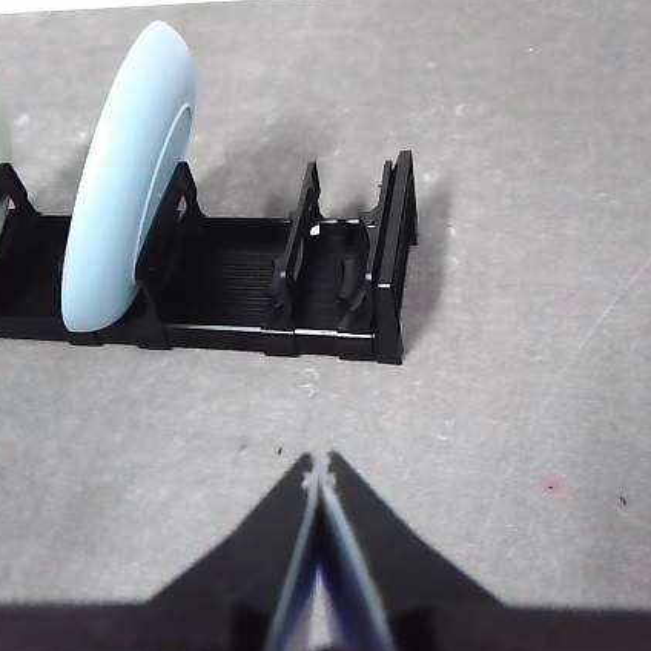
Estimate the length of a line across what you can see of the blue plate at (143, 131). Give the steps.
Actual size ≈ 18.3 cm
Edge pixels: (77, 331), (176, 34)
Size in the image = √((176 - 77)² + (331 - 34)²) = 313 px
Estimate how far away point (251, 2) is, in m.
0.75
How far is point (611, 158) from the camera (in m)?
0.53
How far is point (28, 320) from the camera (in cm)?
49.8
